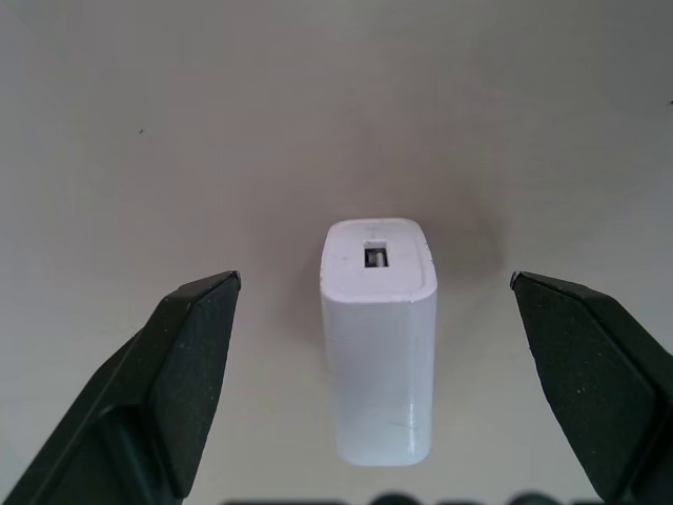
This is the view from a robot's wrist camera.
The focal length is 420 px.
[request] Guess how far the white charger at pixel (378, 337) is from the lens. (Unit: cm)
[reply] 8.9cm.
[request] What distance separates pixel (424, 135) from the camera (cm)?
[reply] Pixel (424, 135) sits about 10.0cm away.
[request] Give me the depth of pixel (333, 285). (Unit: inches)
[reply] Maybe 3.5in.
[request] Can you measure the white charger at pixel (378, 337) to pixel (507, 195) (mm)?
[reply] The distance is about 51mm.
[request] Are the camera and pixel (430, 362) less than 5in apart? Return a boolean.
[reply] True
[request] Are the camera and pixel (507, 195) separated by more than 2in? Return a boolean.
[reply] True
